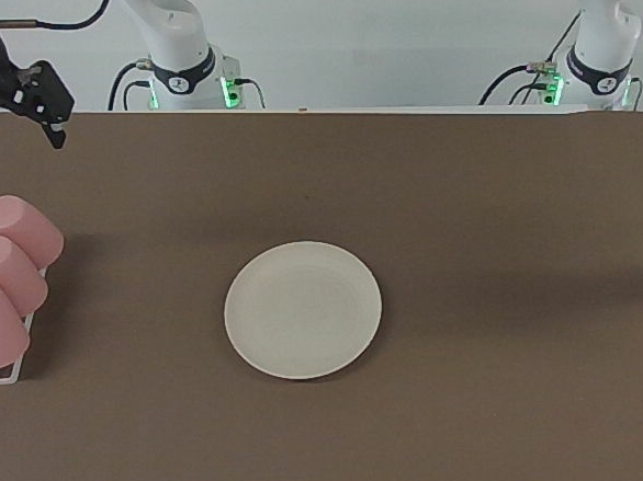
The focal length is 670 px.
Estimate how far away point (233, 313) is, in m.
0.972
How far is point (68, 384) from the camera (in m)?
0.928
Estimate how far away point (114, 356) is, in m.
0.950
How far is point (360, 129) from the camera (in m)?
1.224
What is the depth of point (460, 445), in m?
0.890
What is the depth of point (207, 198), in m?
1.124
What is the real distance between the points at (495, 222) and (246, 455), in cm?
52.5
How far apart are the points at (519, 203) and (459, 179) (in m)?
0.111
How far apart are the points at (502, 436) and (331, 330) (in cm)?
27.9
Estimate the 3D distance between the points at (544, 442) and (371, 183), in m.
0.505
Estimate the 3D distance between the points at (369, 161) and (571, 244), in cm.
37.1
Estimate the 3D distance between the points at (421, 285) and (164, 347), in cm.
38.8
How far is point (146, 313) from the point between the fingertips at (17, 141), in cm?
34.7
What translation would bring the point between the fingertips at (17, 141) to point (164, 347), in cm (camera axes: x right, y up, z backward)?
7.6, -25.9, -24.0
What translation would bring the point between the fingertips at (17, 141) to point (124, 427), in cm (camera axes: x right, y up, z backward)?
4.7, -35.5, -17.1
